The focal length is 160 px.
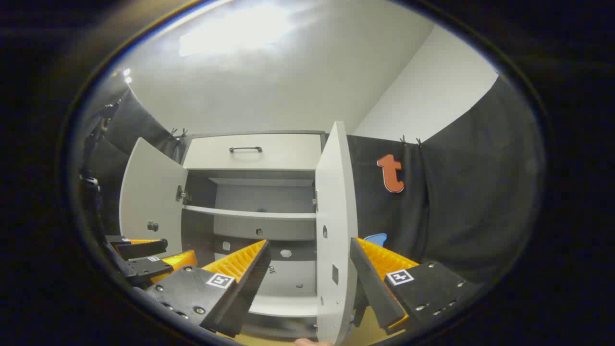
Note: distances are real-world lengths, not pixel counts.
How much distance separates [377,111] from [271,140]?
192.0 centimetres

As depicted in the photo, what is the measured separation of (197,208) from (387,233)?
89.2cm

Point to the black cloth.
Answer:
[471, 202]

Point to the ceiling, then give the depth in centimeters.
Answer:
(269, 81), 155.6 centimeters

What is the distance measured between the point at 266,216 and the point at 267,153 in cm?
23.0

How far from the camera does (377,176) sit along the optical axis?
0.830m

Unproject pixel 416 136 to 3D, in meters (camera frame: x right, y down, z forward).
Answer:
(0.952, -0.398, 1.093)

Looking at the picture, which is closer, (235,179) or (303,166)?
(303,166)

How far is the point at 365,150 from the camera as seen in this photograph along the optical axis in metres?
0.917

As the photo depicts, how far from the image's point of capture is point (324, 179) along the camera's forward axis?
34.1 centimetres

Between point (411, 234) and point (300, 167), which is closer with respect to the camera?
point (300, 167)

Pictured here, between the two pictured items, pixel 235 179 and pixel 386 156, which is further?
pixel 386 156

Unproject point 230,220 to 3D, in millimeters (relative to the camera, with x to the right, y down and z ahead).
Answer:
(-381, 244, 659)

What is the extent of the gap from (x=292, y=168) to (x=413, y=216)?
2.512 feet

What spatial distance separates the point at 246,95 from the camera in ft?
5.596

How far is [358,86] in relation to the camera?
1.662m

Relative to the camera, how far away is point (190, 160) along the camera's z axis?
45.5 cm

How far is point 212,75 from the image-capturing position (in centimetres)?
120.9

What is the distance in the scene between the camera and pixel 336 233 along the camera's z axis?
226 millimetres

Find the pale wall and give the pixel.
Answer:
(432, 101)
